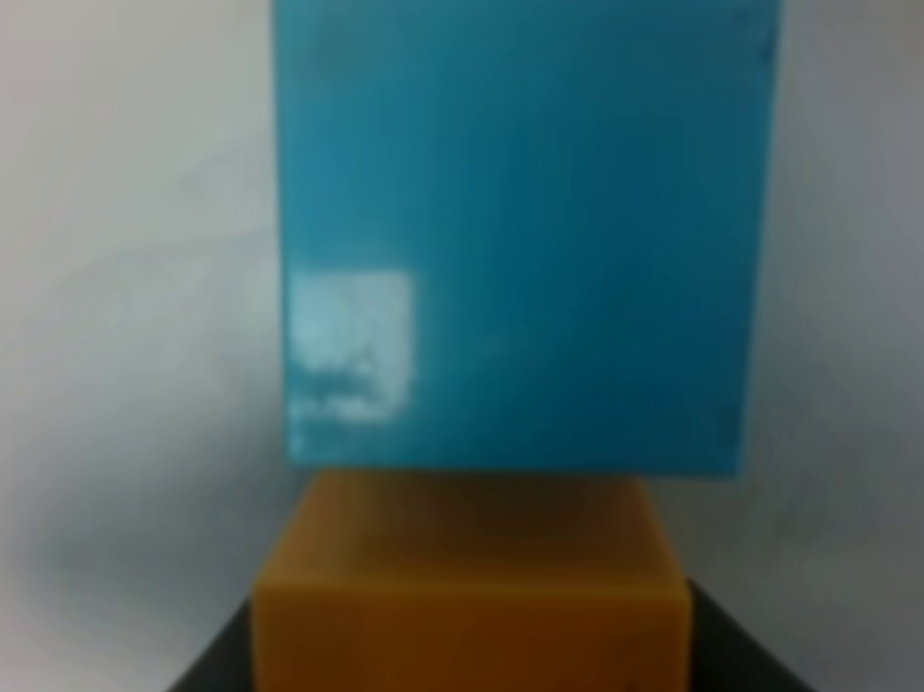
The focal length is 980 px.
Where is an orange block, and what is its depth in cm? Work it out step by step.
Position in the image: (454, 623)
Edge pixels: (255, 621), (689, 621)
Span in pixels = 689 − 255 = 434 px
Real span ≈ 4.3 cm
Depth = focal length × real span / span in pixels = 980 × 4.3 / 434 = 9.7 cm
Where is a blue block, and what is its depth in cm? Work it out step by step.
Position in the image: (523, 181)
Edge pixels: (282, 237), (759, 237)
Span in pixels = 759 − 282 = 477 px
Real span ≈ 4.0 cm
Depth = focal length × real span / span in pixels = 980 × 4.0 / 477 = 8.2 cm
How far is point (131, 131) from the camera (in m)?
0.14
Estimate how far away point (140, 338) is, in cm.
14.1
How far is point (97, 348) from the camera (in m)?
0.14
